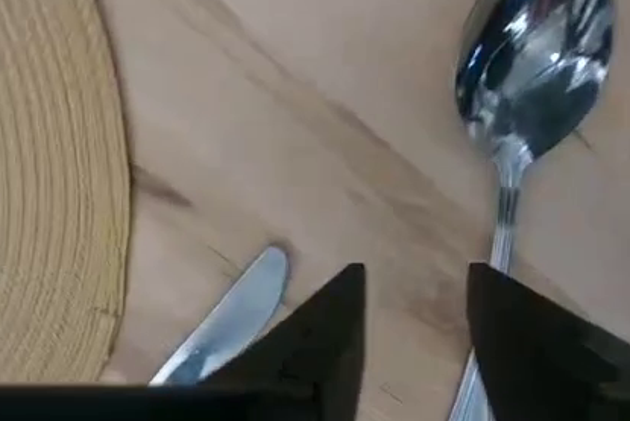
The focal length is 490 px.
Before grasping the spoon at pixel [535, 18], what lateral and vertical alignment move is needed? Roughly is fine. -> 28 mm right, 55 mm up
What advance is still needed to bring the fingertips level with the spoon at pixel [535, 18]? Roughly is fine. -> approximately 27 mm
